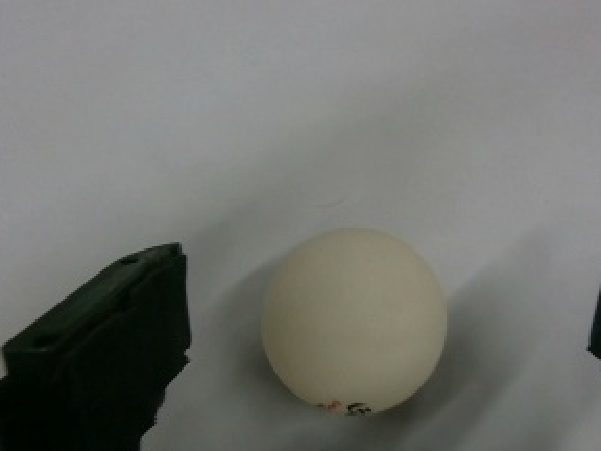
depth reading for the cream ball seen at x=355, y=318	0.084m
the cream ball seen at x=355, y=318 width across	0.037m
